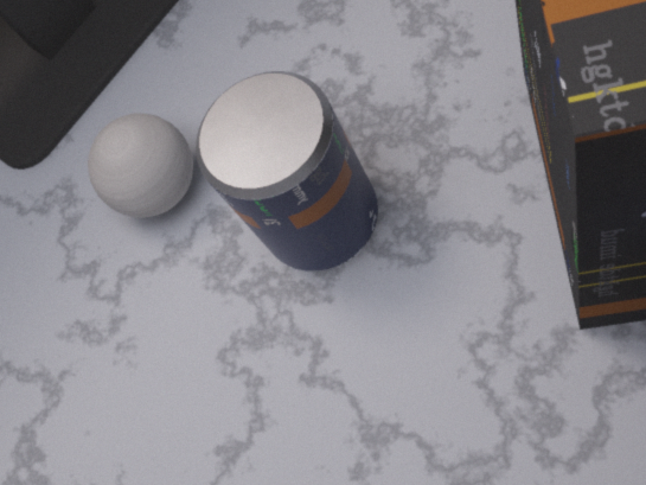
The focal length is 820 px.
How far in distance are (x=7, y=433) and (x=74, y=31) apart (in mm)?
303

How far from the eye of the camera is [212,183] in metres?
0.409

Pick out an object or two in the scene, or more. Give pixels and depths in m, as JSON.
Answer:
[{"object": "ball", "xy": [140, 165], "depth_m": 0.487}, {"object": "can", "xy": [288, 170], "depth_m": 0.395}]

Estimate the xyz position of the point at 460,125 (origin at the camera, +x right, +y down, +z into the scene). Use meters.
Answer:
(0.084, -0.072, 0.504)

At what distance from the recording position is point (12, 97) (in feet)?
2.000

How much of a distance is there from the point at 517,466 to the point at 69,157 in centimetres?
36.9

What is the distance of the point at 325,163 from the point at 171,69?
0.767ft

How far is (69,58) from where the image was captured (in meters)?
0.608

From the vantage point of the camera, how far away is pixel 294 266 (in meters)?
0.487

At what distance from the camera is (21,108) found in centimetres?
60.2

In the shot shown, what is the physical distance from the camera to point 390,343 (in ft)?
1.521

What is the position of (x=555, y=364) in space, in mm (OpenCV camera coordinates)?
(120, 63, 435)

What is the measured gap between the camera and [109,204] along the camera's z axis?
0.507 metres

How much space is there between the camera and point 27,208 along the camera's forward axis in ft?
1.891
